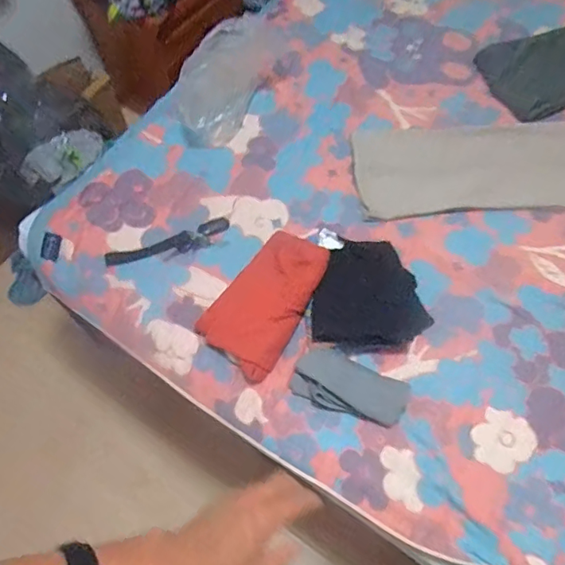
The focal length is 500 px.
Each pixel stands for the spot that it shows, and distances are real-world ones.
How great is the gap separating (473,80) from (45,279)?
1.038 meters

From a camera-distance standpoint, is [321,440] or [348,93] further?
[348,93]

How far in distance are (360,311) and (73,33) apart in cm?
125.7

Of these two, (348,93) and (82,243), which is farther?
(348,93)

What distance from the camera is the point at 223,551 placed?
1.395 feet

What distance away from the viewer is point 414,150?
42.60 inches

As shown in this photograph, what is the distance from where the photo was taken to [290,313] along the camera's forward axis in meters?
0.869

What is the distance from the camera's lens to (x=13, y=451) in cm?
158.4

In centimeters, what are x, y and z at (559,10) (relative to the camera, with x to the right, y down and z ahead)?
(67.9, -66.7, 123.4)

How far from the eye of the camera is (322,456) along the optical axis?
795mm

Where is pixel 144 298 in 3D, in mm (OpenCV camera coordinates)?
(-249, 28, 908)

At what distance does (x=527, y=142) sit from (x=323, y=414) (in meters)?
0.707

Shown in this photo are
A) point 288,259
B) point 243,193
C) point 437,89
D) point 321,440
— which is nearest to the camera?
point 321,440

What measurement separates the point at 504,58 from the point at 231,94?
2.144ft

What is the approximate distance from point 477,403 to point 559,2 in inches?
41.15

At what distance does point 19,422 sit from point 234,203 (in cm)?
112.3

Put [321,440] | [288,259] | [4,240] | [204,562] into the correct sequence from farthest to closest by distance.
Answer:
[4,240] > [288,259] > [321,440] > [204,562]

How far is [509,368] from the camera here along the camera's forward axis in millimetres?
858

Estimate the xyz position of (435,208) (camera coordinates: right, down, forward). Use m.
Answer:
(0.309, -0.150, 1.015)

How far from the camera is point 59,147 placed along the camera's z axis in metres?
1.434

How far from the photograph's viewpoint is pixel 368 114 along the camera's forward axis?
1122 mm

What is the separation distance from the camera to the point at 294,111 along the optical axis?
112.6 cm

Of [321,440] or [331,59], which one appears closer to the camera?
[321,440]
